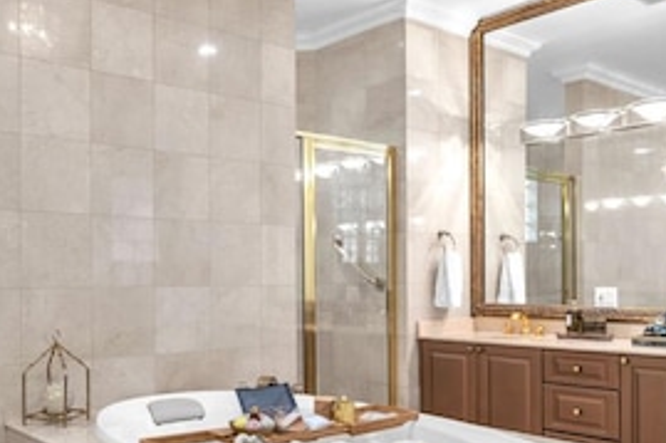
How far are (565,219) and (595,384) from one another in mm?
1115

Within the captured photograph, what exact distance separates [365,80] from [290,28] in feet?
3.00

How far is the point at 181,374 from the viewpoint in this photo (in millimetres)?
3279

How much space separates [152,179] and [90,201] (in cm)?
33

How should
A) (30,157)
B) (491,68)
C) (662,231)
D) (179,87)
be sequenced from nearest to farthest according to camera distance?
1. (30,157)
2. (179,87)
3. (662,231)
4. (491,68)

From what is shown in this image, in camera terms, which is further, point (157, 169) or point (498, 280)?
point (498, 280)

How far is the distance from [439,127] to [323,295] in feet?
4.28

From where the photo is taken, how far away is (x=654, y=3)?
4213 millimetres

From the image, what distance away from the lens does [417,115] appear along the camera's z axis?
454cm

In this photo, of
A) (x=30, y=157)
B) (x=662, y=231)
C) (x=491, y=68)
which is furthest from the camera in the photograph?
(x=491, y=68)

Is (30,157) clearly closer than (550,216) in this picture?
Yes

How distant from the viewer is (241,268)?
3561mm

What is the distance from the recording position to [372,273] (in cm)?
437

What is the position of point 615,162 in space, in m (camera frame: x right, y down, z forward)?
(1.47, -0.29, 4.28)

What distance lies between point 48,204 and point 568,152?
2929 mm

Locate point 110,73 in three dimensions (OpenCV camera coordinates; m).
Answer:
(-0.96, -0.63, 3.15)

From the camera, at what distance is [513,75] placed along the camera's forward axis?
4.77 meters

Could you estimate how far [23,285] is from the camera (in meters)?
2.78

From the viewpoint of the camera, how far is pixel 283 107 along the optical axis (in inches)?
150

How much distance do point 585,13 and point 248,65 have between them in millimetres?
1924

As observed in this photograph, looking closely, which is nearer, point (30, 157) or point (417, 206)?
point (30, 157)

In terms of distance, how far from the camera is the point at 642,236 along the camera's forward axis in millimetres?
4120

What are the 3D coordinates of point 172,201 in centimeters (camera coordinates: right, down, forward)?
(-74, -9, 331)
